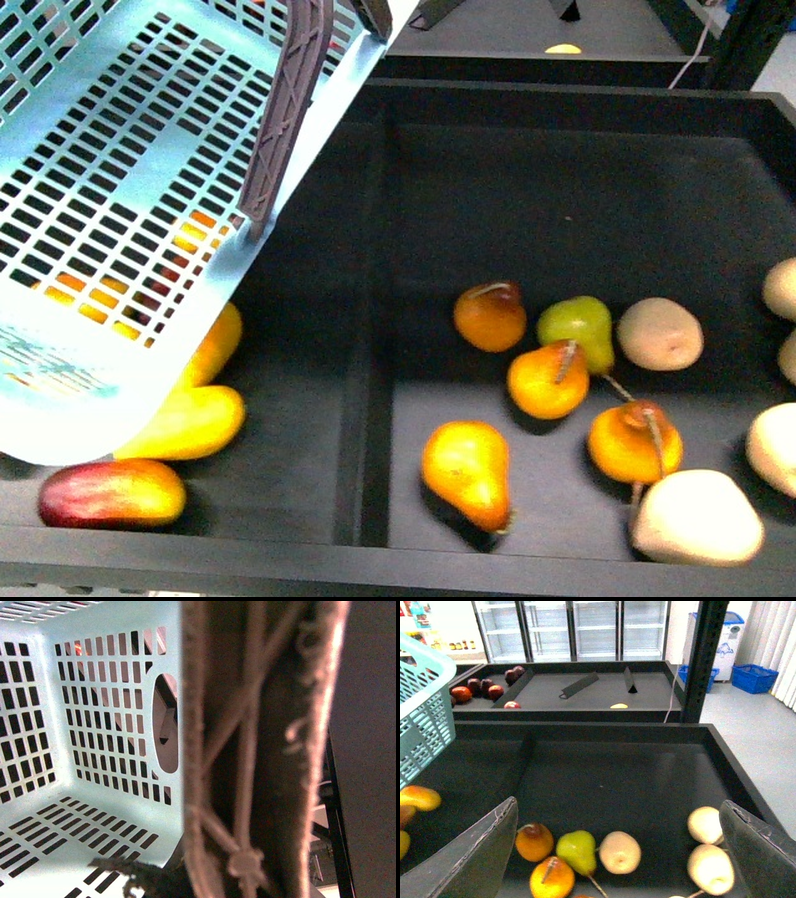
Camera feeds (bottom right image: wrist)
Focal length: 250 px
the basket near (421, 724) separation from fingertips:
40 cm
